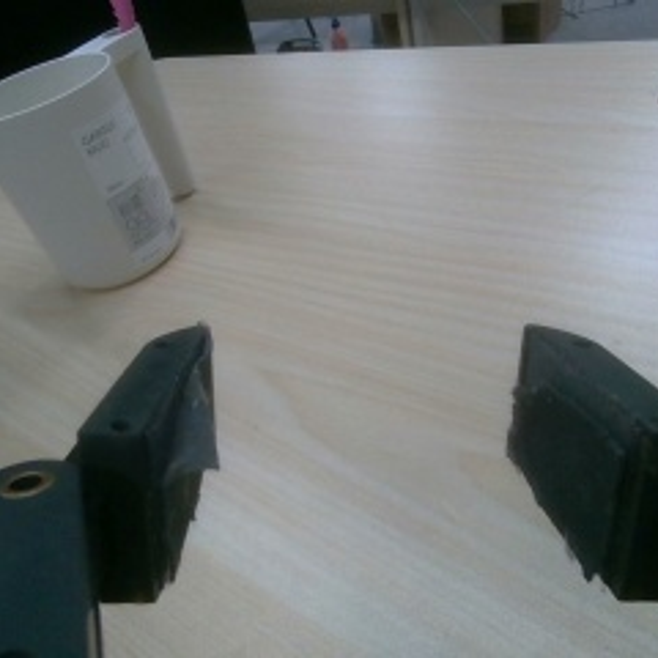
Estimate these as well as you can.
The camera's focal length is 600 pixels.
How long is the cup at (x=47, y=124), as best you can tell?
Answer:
Approximately 11.5 cm.
